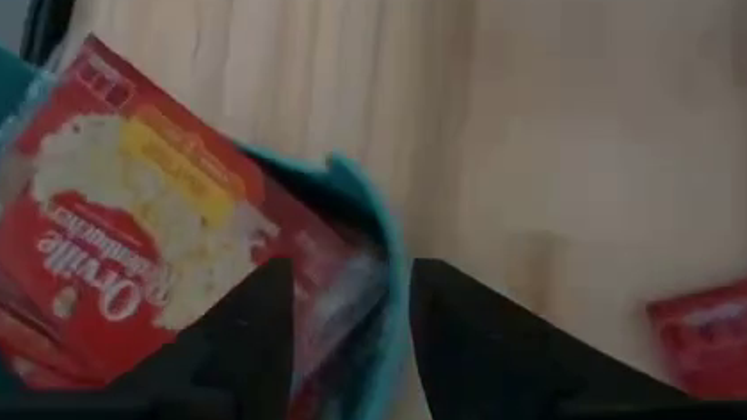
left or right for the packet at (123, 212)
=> The answer is left.
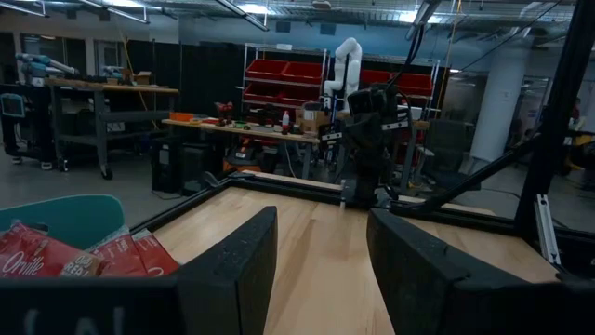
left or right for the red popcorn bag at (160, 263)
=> The answer is left.
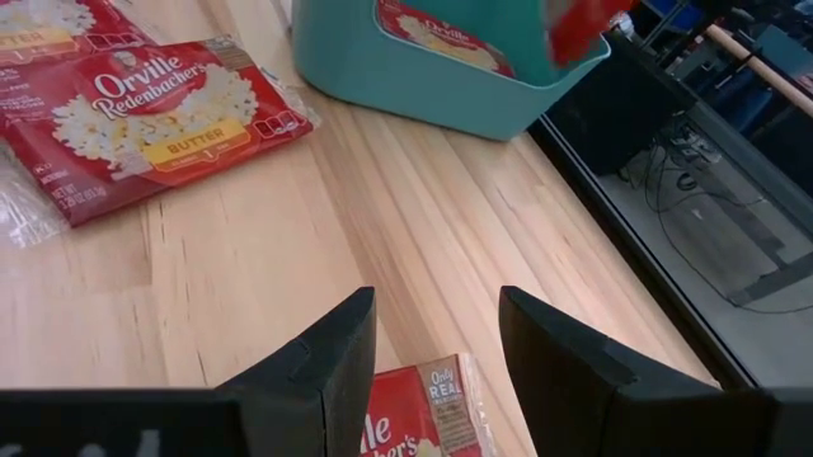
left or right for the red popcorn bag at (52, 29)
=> The answer is left.
